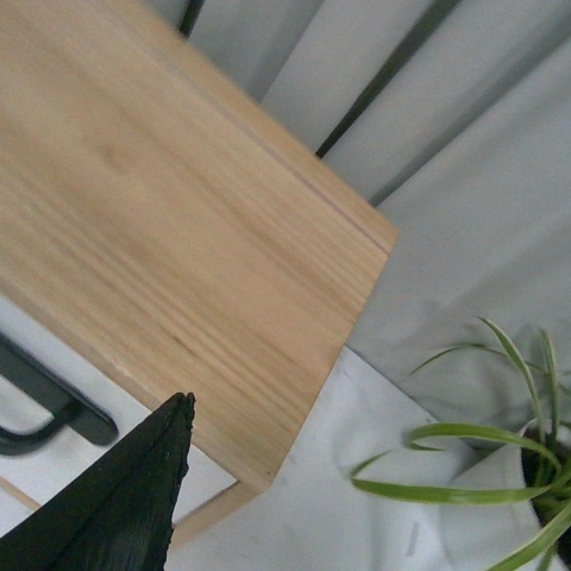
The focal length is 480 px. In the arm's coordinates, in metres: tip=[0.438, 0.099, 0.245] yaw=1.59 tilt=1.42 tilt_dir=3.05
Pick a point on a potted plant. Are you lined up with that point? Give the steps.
Potted plant: at (559, 518)
Where the gripper would land, going straight down: (168, 560)
Gap right in the image ≈ 0.325 m
Gap up in the image ≈ 0.110 m
Image right, in the arm's axes = (cos(yaw), sin(yaw)) = (cos(1.59), sin(1.59)) = (-0.019, 1.000)
Image up, in the arm's axes = (-sin(yaw), cos(yaw)) = (-1.000, -0.019)
Move = gap right * image right + gap up * image up = 0.325 * (-0.019, 1.000) + 0.110 * (-1.000, -0.019) = (-0.116, 0.323) m
Target = tip + move = (0.438, 0.099) + (-0.116, 0.323) = (0.322, 0.422) m
Distance to move = sqrt((-0.116)^2 + 0.323^2) = 0.343 m
Lined up (within 0.02 m)? 0.343 >= 0.02, so no
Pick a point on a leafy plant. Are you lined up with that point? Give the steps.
Leafy plant: at (559, 493)
Where the gripper would land, going straight down: (168, 560)
Gap right in the image ≈ 0.361 m
Gap up in the image ≈ 0.145 m
Image right, in the arm's axes = (cos(yaw), sin(yaw)) = (cos(1.59), sin(1.59)) = (-0.019, 1.000)
Image up, in the arm's axes = (-sin(yaw), cos(yaw)) = (-1.000, -0.019)
Move = gap right * image right + gap up * image up = 0.361 * (-0.019, 1.000) + 0.145 * (-1.000, -0.019) = (-0.152, 0.358) m
Target = tip + move = (0.438, 0.099) + (-0.152, 0.358) = (0.286, 0.457) m
Distance to move = sqrt((-0.152)^2 + 0.358^2) = 0.389 m
Lined up (within 0.02 m)? 0.389 >= 0.02, so no
